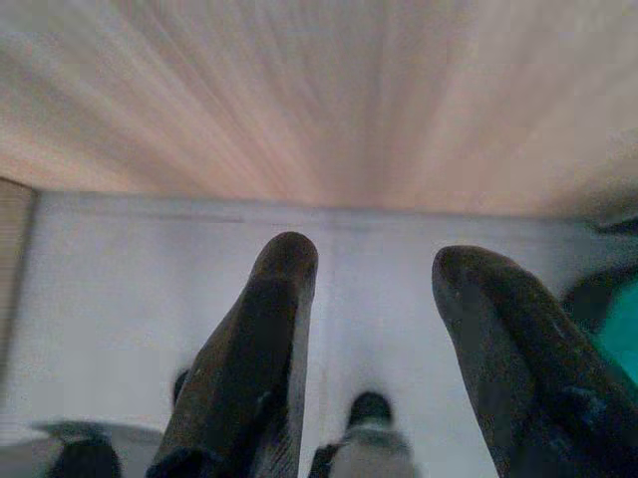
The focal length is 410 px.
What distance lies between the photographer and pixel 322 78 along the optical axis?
11.55 inches

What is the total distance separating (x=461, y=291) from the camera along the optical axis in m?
0.085

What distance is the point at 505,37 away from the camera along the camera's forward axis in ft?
0.762

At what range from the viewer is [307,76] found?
293mm

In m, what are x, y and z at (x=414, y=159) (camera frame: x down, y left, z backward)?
(-0.079, -0.107, -0.449)

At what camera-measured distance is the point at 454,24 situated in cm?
22.5

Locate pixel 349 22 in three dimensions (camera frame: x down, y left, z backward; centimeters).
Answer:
(-11.9, -1.8, -23.0)

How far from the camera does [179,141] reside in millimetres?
449

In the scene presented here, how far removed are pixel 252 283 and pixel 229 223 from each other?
2.078 ft

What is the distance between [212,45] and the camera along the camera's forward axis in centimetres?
26.3

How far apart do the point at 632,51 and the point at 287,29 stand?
8.06 inches

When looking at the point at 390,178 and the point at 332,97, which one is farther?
the point at 390,178

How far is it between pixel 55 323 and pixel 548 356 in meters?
0.817

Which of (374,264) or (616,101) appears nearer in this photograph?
(616,101)

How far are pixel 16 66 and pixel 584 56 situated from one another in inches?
15.76

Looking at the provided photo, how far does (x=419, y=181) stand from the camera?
0.527 m

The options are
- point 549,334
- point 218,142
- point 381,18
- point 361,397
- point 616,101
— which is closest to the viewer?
point 549,334

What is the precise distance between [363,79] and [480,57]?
0.261 feet

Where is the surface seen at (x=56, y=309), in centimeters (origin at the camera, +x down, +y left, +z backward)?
(13.9, 45.9, -69.8)

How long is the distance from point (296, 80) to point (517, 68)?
0.498ft

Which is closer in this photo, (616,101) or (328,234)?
(616,101)

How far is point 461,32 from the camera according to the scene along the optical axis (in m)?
0.231

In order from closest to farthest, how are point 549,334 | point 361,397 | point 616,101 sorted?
point 549,334
point 616,101
point 361,397
